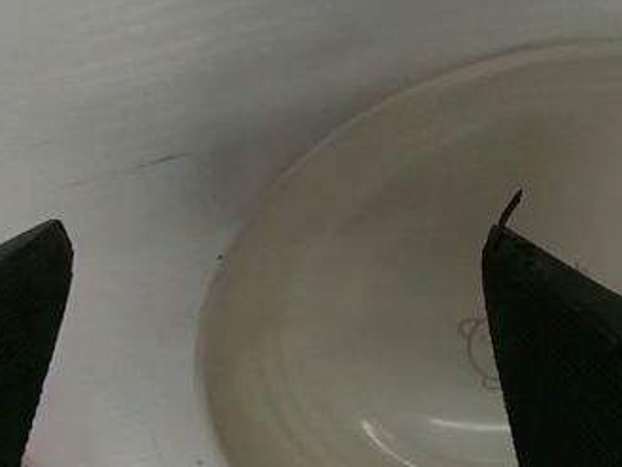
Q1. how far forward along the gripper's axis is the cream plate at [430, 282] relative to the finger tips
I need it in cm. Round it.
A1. Roughly 3 centimetres

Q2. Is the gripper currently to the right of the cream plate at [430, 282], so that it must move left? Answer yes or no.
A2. No

